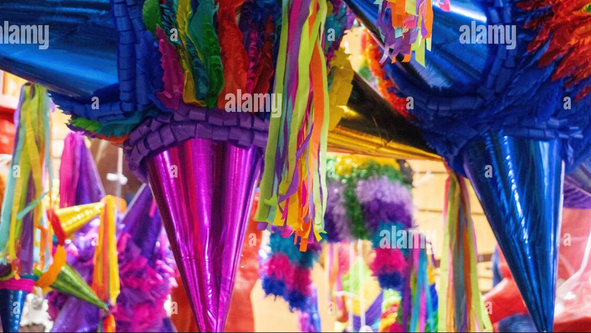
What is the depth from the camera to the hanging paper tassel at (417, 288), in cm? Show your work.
Edge pixels: (418, 232), (417, 332)
Actual size across the view ≈ 18.8 cm
Size in the image = √((418 − 417)² + (332 − 232)²) = 100 px
Focal length ≈ 870 px
Depth = focal length × actual size ÷ size in the image = 870 × 18.8 ÷ 100 = 163.6 cm
